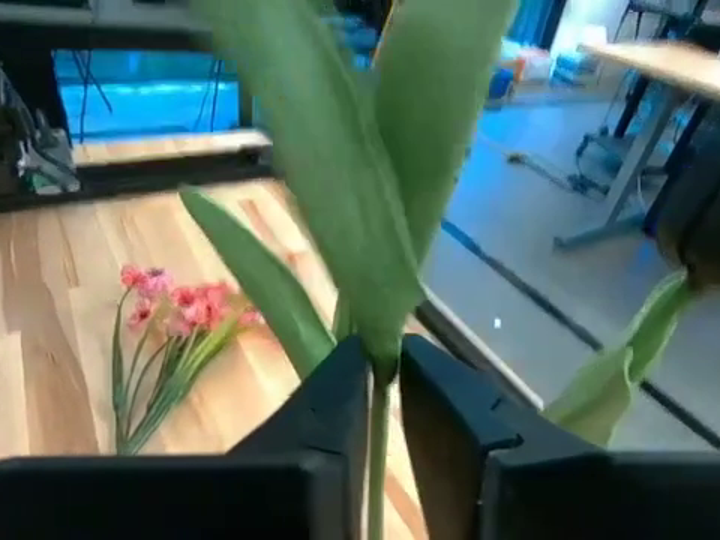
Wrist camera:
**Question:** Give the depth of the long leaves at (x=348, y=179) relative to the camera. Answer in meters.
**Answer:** 0.101 meters.

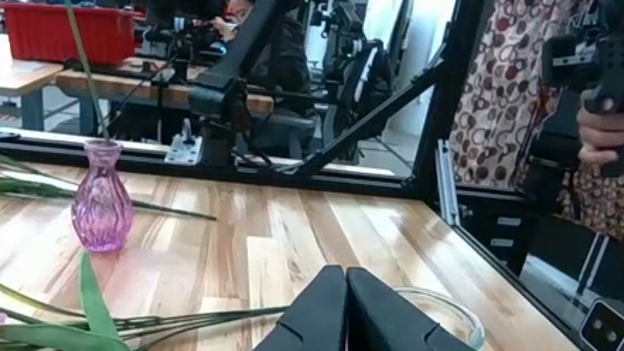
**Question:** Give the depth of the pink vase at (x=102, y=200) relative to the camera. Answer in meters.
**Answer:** 0.462 meters.

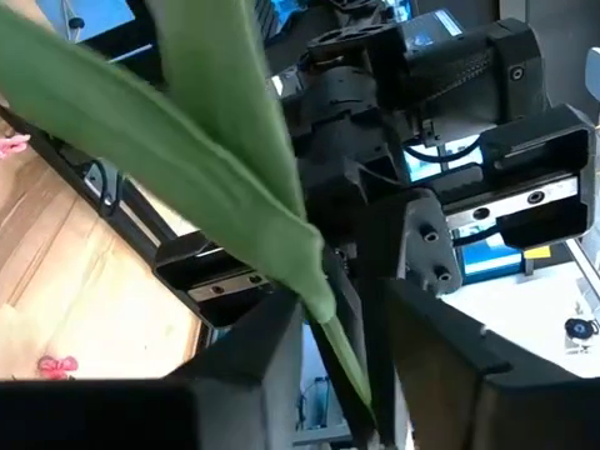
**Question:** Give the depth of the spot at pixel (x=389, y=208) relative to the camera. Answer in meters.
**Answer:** 0.146 meters.

